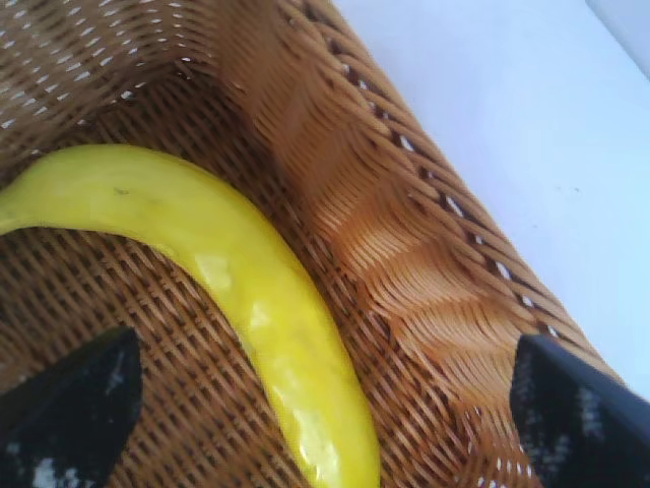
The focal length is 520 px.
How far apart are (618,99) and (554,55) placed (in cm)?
3.9

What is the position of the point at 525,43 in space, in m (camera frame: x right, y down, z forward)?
(0.093, -0.089, 0.248)

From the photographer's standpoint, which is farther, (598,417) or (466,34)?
(466,34)

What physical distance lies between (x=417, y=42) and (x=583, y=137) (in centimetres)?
9.2

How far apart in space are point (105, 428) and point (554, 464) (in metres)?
0.089

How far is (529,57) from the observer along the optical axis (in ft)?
0.813

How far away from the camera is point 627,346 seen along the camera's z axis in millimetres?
244

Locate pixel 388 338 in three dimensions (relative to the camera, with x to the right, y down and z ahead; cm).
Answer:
(2.5, 4.4, 22.0)

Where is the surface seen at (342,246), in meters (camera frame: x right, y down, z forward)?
(0.006, 0.006, 0.215)

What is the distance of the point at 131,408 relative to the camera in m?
0.116

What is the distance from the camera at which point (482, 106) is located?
24.3 cm

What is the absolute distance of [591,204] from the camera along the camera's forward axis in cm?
25.0

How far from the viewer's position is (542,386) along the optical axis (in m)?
0.108

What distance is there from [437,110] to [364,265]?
8.3cm

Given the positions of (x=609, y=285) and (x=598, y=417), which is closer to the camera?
(x=598, y=417)

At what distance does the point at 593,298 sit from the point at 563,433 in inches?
6.50

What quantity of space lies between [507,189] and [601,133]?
0.056m

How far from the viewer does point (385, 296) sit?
0.212 m

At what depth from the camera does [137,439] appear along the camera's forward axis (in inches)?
8.13

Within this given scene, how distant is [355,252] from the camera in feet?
0.691

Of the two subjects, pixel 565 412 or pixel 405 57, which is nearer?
pixel 565 412
